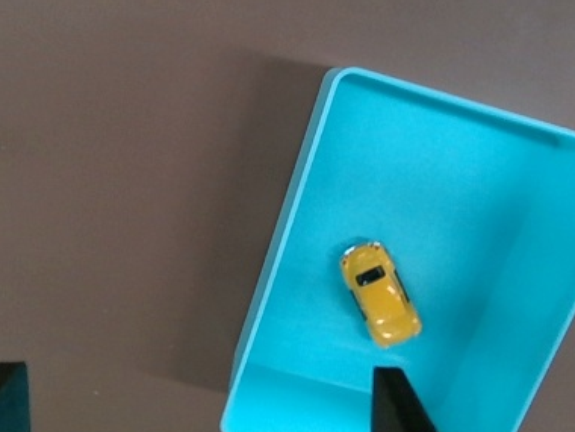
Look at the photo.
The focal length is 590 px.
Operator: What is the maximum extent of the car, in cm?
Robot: ~10.2cm
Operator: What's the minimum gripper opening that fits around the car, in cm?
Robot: ~4.4cm
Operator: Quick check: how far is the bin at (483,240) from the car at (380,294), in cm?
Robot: ~11.5cm
